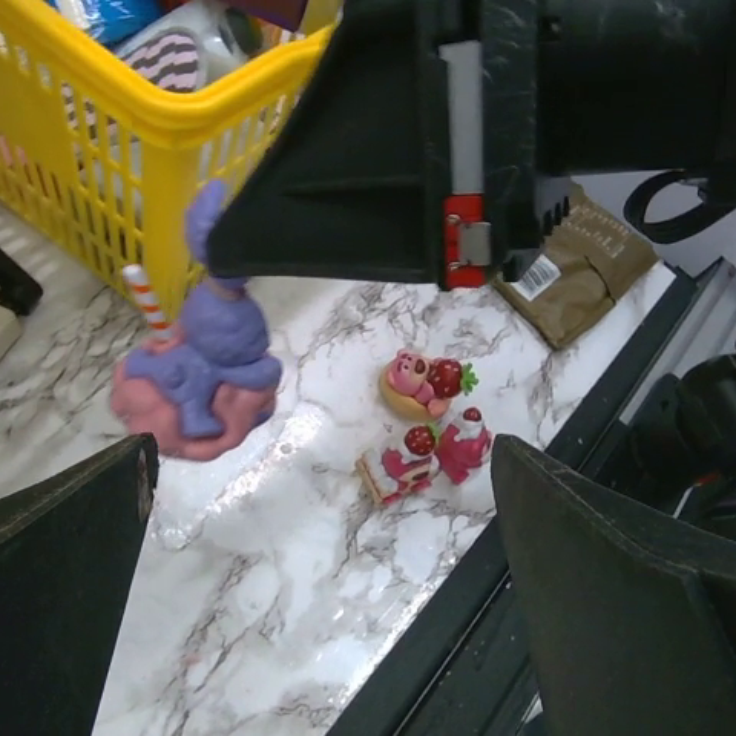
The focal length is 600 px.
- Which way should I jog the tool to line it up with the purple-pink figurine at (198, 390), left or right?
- I'm going with left.
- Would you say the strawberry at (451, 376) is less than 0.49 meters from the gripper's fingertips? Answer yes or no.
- yes
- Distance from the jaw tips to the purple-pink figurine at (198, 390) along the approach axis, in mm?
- The purple-pink figurine at (198, 390) is 50 millimeters ahead.
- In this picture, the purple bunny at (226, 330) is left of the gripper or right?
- I'd say left.
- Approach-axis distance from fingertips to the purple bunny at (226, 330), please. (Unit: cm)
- Close to 6 centimeters.
